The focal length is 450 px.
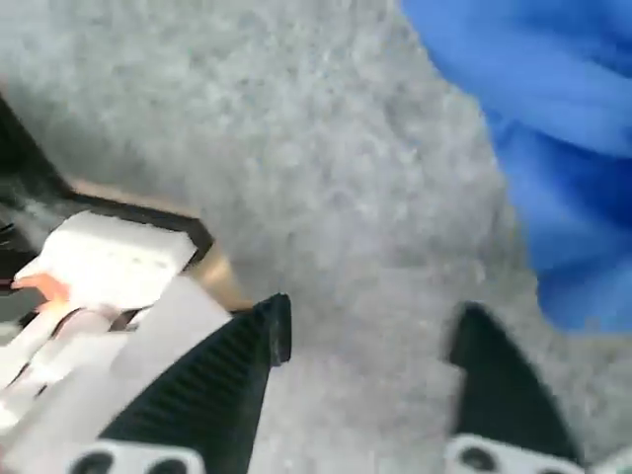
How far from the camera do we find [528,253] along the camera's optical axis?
0.485ft

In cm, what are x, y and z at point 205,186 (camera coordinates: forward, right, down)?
(16.9, -4.0, -1.8)

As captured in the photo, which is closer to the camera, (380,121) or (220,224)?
(380,121)

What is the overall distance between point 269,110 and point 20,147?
4.02 inches

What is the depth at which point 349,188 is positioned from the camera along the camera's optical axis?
0.519ft

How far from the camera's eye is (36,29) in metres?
0.15

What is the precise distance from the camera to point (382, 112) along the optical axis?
141 millimetres

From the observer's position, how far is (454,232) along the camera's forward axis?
16.0 cm

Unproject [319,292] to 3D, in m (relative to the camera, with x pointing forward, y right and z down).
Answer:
(0.188, 0.003, 0.025)

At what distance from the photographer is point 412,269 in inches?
6.76

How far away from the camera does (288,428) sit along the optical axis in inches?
9.64

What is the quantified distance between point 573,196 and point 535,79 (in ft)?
0.12

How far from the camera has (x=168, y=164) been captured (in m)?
0.17

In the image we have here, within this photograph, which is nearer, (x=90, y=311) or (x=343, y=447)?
(x=90, y=311)

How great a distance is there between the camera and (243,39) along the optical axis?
13.8 cm

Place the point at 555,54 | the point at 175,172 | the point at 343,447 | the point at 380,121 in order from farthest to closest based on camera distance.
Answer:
1. the point at 343,447
2. the point at 175,172
3. the point at 380,121
4. the point at 555,54

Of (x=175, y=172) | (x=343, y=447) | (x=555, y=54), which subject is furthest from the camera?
(x=343, y=447)

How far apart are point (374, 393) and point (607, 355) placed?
9.9cm

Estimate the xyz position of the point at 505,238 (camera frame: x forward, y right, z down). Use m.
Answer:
(0.157, 0.068, 0.002)

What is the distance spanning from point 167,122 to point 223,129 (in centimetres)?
2.1

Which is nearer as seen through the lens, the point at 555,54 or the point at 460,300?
the point at 555,54

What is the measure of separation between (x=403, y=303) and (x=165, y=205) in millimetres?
103

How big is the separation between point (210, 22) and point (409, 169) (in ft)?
0.25
